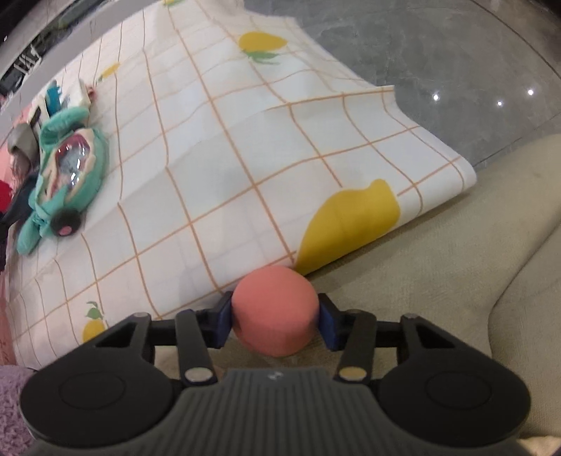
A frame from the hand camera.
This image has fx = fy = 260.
From where the camera stands, is the teal plush toy near column 66, row 164 or the salmon-pink soft ball near column 276, row 310 closer?
a: the salmon-pink soft ball b: the teal plush toy
Answer:
a
In terms of distance to the camera, which is greater: the surface at column 161, row 236 or the surface at column 61, row 149?
a: the surface at column 61, row 149 b: the surface at column 161, row 236
Answer:
a
Find the depth of the beige cushion near column 438, row 274.
a: 0.07 meters b: 0.15 meters c: 0.03 meters d: 0.02 meters
Answer:
b
Could you work out the distance between the surface at column 330, row 230 and the surface at column 61, row 149?
a: 0.52 meters b: 0.14 meters c: 0.27 meters
Answer:
c
Find the depth of the surface at column 227, row 31.
a: 0.22 meters b: 0.38 meters
Answer:
a
Compared with the surface at column 330, row 230, is the surface at column 114, row 94 closer to the camera?
a: Yes b: No
Answer:
b
Quick one: depth of the surface at column 388, row 276?
a: 0.10 meters b: 0.26 meters c: 0.06 meters d: 0.16 meters
Answer:
d
What distance is the surface at column 435, row 159 from the camera at?
a: 0.11 meters b: 0.17 meters c: 0.26 meters
Answer:
b
